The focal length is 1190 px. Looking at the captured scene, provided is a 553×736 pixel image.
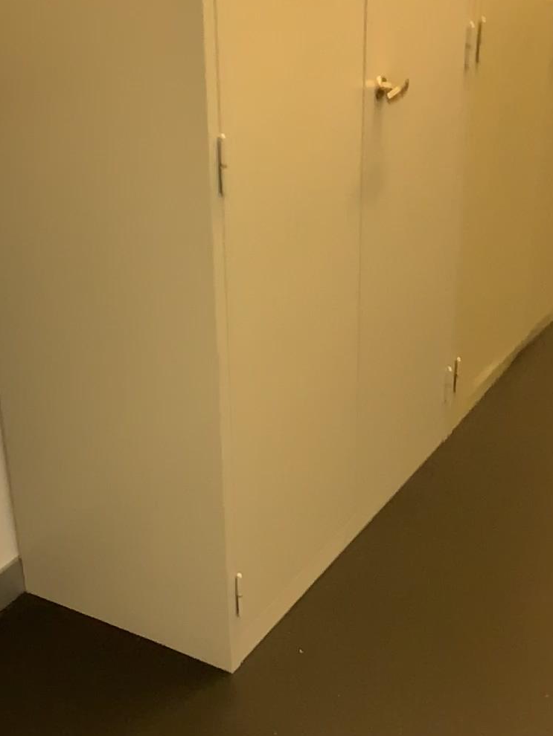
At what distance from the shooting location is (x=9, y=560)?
2.37m

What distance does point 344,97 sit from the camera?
2.09 m

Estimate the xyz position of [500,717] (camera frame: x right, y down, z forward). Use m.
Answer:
(0.38, 0.60, 2.06)

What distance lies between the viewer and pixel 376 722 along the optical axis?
205cm

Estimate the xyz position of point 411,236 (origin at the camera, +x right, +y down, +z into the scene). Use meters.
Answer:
(0.28, -0.27, 2.48)

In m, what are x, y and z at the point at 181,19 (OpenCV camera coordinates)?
(-0.13, -0.49, 1.66)

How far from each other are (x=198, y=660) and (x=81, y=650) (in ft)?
0.76

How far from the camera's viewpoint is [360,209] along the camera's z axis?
2.24m

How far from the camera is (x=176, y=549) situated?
212 cm

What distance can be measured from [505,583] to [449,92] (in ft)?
3.34

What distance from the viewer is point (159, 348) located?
76.5 inches

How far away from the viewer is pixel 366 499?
259 cm

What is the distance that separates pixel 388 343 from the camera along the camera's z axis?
8.20ft

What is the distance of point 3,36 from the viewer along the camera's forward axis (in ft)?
6.07
